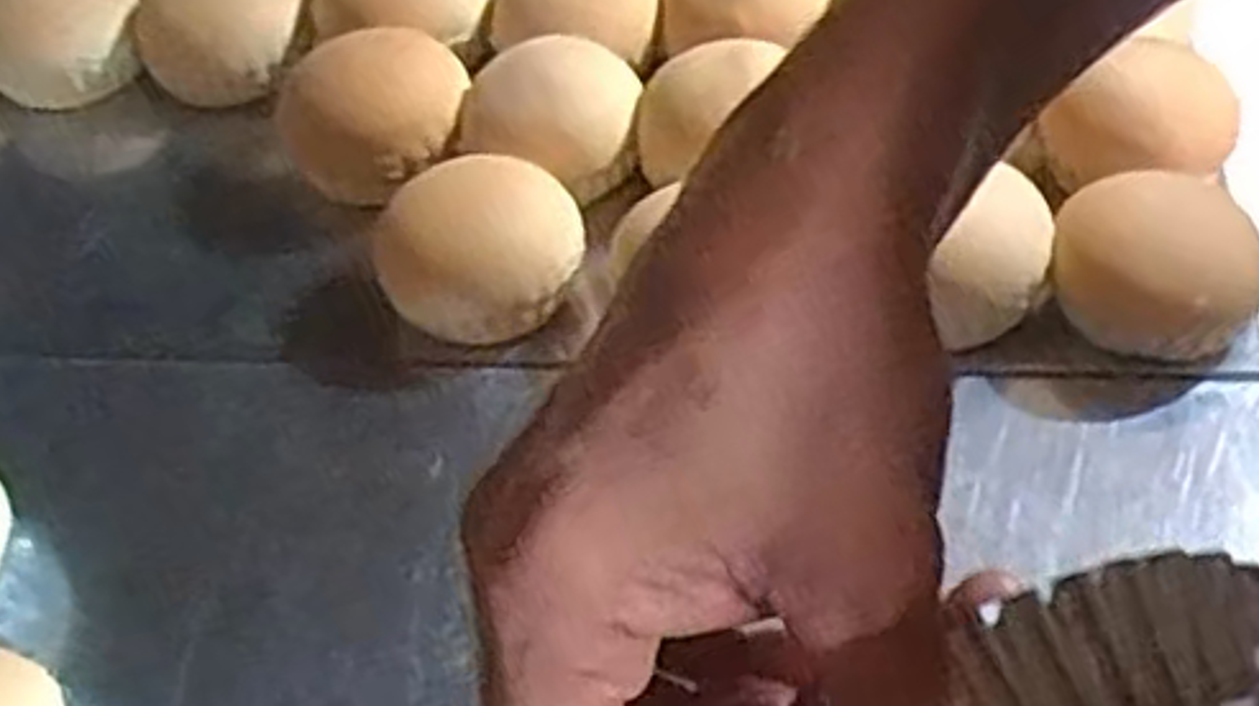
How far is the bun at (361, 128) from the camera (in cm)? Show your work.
Endpoints: (275, 117), (459, 117)
Physical size: about 9.1 cm
Apparent size = 459 - 275 = 184 px
Focal length: about 1470 px
Distance from the camera = focal length * physical size / apparent size = 1470 * 9.1 / 184 = 72.7 cm
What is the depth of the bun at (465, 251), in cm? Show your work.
Endpoints: (370, 251), (585, 251)
Physical size: about 9.9 cm
Apparent size = 585 - 370 = 215 px
Distance from the camera = focal length * physical size / apparent size = 1470 * 9.9 / 215 = 67.7 cm
